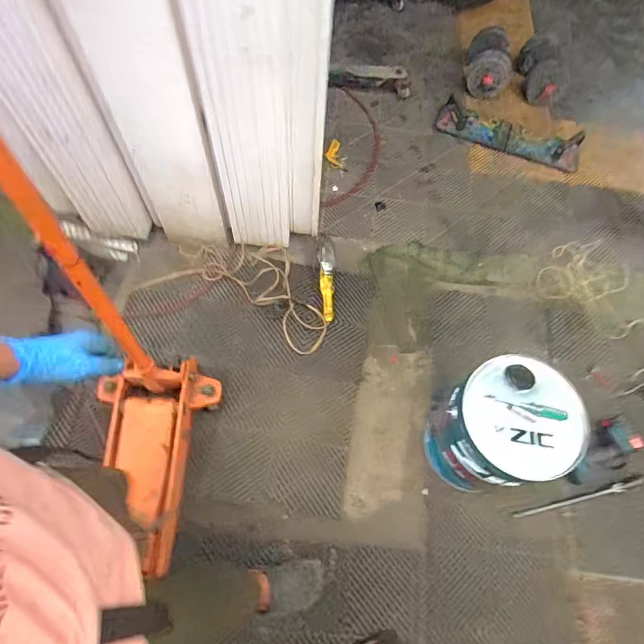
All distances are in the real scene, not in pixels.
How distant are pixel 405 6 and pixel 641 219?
4.977 ft

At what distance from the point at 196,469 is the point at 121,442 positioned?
0.712 feet

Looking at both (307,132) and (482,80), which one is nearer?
(307,132)

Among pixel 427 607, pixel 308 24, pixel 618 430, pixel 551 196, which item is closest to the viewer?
pixel 308 24

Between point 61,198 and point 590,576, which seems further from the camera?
point 61,198

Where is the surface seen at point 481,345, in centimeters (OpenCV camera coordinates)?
(55.0, 8.1, 148.1)

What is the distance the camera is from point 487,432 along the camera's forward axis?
0.991 m

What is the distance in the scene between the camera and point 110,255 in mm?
1568

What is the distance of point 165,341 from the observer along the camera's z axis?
4.669 ft

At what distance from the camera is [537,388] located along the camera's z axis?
102.8cm

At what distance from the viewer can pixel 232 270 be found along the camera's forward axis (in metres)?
1.538

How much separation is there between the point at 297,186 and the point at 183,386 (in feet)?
2.281

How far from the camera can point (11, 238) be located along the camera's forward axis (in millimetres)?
1562

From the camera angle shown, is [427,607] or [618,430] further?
[618,430]

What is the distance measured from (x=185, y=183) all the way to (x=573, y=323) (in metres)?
1.418

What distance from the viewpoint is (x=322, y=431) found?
136.3cm

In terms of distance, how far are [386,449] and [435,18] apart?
2050 mm

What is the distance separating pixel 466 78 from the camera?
6.206ft

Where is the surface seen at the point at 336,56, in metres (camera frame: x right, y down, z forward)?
(0.072, -1.272, 2.068)

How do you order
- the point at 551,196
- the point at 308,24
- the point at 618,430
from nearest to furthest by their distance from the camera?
the point at 308,24, the point at 618,430, the point at 551,196

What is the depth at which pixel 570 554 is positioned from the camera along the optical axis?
1228mm

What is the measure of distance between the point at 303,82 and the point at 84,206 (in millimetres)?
830

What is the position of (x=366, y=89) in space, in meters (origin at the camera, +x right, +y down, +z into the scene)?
(0.207, -1.070, 1.984)
